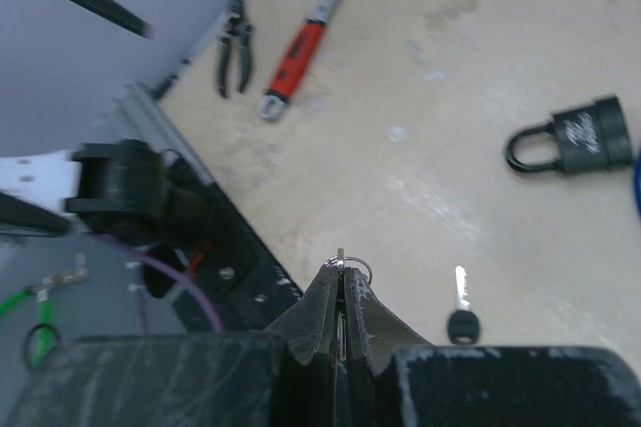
- What's the grasp width for the black padlock located at (x=586, y=128)?
A: 8.4 cm
B: 5.1 cm
C: 22.7 cm
D: 13.8 cm
- B
- From where this photo was taken, how far away is the black padlock located at (x=586, y=128)?
A: 30.9 cm
B: 14.1 cm
C: 20.9 cm
D: 9.5 cm
- A
